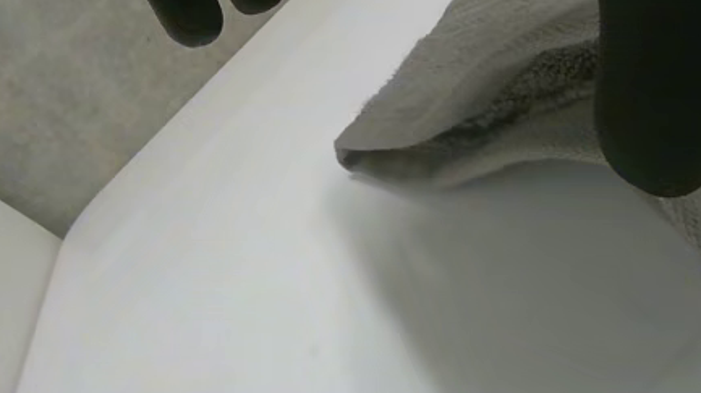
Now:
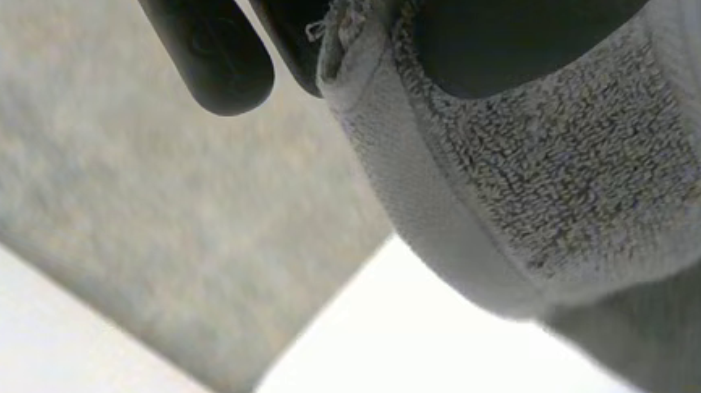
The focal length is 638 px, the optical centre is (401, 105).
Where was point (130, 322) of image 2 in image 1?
out of view
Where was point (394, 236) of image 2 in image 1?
[244, 47]
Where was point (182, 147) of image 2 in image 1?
out of view
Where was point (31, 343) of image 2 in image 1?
out of view
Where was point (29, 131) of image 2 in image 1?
out of view
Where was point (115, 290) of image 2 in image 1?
out of view
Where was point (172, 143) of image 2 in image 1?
out of view
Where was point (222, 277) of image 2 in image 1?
[32, 82]
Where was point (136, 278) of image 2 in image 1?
out of view
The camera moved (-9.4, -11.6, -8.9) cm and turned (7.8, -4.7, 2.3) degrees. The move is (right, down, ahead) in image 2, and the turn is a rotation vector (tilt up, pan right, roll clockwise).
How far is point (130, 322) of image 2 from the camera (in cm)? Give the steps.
Match in image 1: out of view, so can't triangulate
Depth ~ 66.8 cm
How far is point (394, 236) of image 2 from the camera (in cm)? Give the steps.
Match in image 1: (244, 47)
Lens distortion: small
Corrected for the turn = (244, 47) rotated by (-7.8, 4.7, -2.3) degrees = (298, 139)
Shift in y = 139 - 236 = -97 px
Pixels from centre = 139 - 105 = 34 px
Depth = (focal length * move down - pixels from centre * move ahead) / shift = (638 * (-11.6) - 34 * (-8.9)) / (-97) = (-7400.8 - (-302.6)) / (-97) = -7098.2 / (-97) = 73.2 cm
